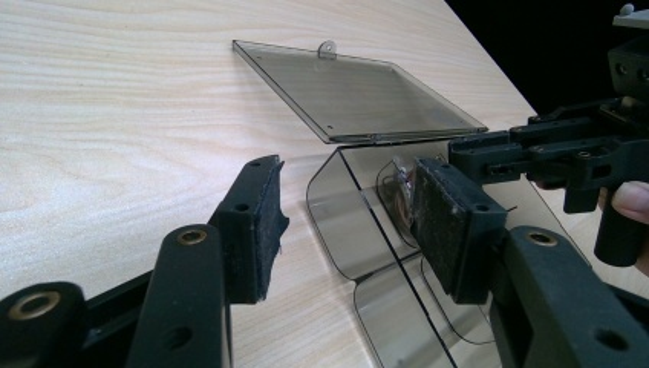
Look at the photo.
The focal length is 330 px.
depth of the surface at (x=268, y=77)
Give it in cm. about 20.7 cm
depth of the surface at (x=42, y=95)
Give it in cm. about 15.2 cm
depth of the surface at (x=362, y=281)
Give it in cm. about 18.4 cm
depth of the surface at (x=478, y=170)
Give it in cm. about 19.8 cm
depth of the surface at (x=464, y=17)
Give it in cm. about 62.7 cm
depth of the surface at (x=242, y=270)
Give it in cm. about 6.4 cm
